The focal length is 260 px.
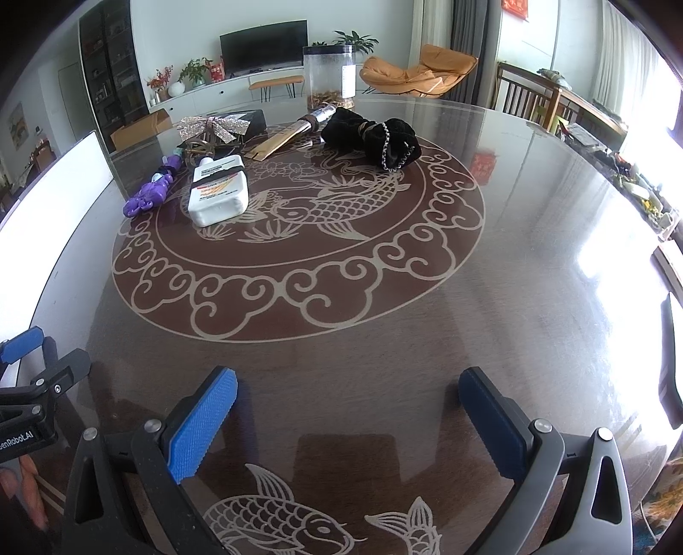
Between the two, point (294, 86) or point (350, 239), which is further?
point (294, 86)

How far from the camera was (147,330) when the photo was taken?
126mm

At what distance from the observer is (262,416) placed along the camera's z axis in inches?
4.03

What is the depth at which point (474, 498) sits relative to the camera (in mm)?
77

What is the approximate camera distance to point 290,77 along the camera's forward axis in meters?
1.81

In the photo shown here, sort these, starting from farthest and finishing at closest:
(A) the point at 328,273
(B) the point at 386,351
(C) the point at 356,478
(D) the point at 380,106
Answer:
(D) the point at 380,106, (A) the point at 328,273, (B) the point at 386,351, (C) the point at 356,478

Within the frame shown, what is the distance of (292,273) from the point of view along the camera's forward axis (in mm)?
149

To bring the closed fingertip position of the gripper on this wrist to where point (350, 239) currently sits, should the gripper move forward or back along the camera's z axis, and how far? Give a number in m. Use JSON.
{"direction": "forward", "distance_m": 0.036}

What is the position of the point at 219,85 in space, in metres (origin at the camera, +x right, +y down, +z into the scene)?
(-1.269, -2.081, 1.790)

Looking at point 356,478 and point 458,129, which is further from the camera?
point 458,129

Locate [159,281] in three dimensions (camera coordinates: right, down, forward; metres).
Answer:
(-0.128, -0.008, 0.147)

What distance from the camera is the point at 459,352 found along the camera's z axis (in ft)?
0.39

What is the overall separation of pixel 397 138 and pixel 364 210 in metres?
0.09

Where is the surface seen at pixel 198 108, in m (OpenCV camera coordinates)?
(-1.552, -1.942, 1.935)

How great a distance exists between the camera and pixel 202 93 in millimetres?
1813

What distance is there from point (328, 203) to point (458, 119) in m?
0.36

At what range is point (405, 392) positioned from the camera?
0.11 m

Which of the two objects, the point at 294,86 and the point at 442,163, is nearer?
the point at 442,163

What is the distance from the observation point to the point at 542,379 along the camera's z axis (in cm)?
10.7

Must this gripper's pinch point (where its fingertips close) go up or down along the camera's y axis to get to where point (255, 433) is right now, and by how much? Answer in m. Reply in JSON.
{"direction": "down", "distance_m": 0.024}

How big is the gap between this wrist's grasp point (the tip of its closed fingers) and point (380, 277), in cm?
5.2

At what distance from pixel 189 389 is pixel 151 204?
18.3 centimetres

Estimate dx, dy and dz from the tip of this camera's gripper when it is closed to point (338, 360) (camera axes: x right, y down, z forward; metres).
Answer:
(-0.005, -0.005, -0.010)

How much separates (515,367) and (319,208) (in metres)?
0.16

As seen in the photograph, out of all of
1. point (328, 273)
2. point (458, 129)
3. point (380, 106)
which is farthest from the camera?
point (380, 106)

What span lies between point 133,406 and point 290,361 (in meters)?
0.10

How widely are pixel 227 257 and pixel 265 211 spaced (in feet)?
0.16
